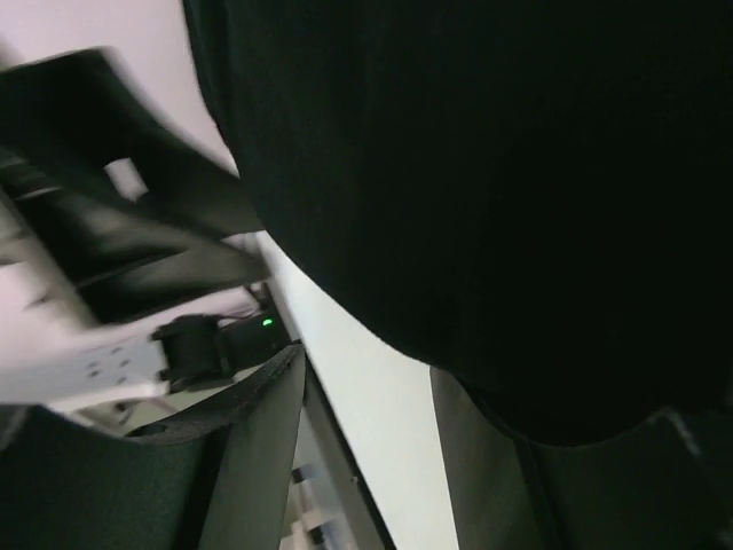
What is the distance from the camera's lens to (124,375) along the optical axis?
47.0 centimetres

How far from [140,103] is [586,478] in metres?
0.24

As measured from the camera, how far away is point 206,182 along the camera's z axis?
234mm

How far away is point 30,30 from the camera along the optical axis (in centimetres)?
52.2

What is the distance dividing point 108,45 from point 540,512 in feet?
2.29

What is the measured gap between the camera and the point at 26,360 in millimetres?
440

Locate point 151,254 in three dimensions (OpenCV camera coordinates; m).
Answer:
(-0.098, -0.010, 0.199)

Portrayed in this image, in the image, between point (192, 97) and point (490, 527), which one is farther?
point (192, 97)

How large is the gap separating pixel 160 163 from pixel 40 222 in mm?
68

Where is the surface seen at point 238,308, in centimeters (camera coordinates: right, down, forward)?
(-16.3, 3.8, 55.0)

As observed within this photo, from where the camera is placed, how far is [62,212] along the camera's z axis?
18.4cm

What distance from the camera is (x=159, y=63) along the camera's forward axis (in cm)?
59.4

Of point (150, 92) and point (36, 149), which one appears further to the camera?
point (150, 92)

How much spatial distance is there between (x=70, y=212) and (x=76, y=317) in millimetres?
47

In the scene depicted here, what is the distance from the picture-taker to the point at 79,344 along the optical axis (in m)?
0.46

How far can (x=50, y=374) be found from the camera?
1.456 feet

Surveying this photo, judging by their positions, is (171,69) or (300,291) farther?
(171,69)
